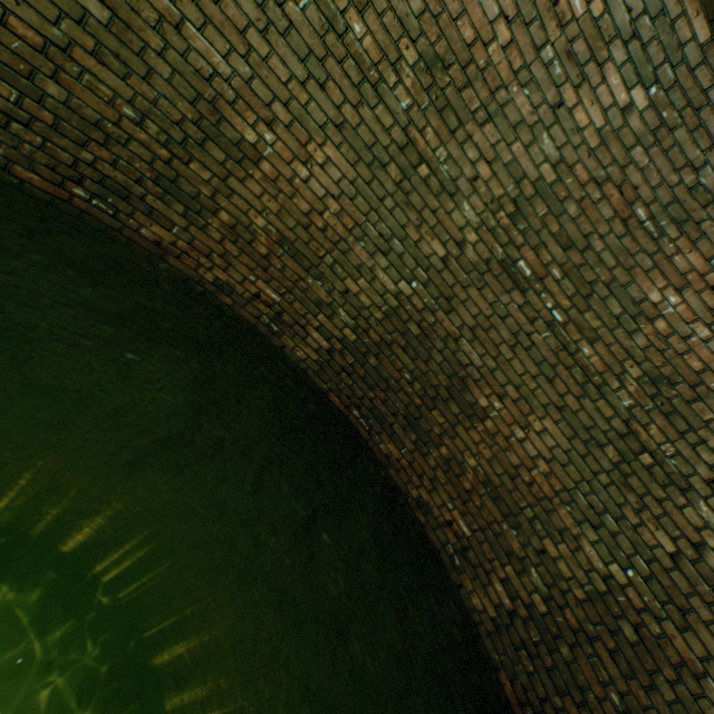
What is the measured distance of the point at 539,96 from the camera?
2670 millimetres

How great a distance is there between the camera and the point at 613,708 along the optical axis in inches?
111

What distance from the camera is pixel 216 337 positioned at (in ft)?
12.3

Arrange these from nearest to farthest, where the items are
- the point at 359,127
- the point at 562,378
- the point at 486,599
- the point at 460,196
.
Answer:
the point at 359,127 < the point at 460,196 < the point at 562,378 < the point at 486,599

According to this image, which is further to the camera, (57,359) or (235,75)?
(57,359)

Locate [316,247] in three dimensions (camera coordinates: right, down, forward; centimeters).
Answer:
(-37, -100, 326)

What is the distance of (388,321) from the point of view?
3570 mm

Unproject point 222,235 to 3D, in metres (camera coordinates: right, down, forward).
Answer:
(-1.18, -1.06, 3.14)

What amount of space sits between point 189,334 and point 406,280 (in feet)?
7.50

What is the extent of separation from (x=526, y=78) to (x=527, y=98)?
0.13 metres

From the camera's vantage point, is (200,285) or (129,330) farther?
(129,330)

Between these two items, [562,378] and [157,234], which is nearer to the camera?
[157,234]

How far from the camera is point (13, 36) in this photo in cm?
200

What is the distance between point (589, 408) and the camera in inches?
127

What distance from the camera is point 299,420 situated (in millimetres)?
4156

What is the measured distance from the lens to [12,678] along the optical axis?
4.99 meters

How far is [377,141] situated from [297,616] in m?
5.43

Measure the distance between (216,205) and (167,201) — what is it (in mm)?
369

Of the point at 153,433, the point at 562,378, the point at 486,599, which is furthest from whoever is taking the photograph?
the point at 153,433

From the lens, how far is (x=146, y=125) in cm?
250

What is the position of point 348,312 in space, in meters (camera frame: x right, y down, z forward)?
(-0.08, -0.44, 3.57)

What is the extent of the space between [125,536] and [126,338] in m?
3.61

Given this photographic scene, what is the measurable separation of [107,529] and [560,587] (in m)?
6.09
